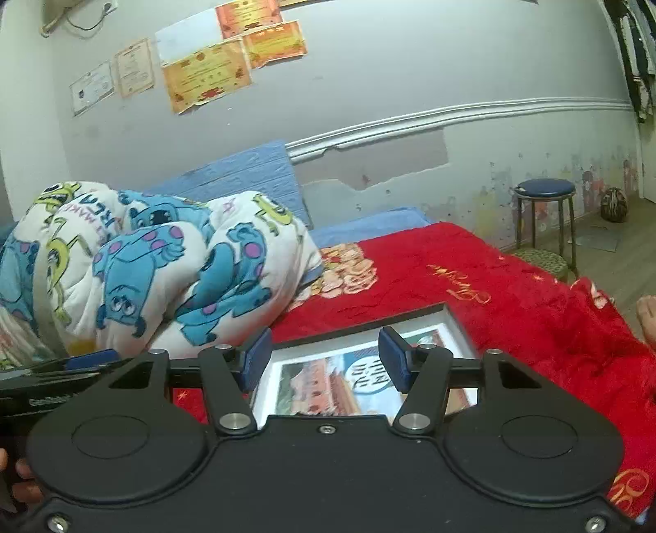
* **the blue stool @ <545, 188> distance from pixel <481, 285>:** 89cm
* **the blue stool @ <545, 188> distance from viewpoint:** 105cm
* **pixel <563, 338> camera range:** 33cm
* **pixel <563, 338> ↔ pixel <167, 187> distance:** 146cm
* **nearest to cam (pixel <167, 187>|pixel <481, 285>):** pixel <481, 285>
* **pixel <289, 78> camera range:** 115cm
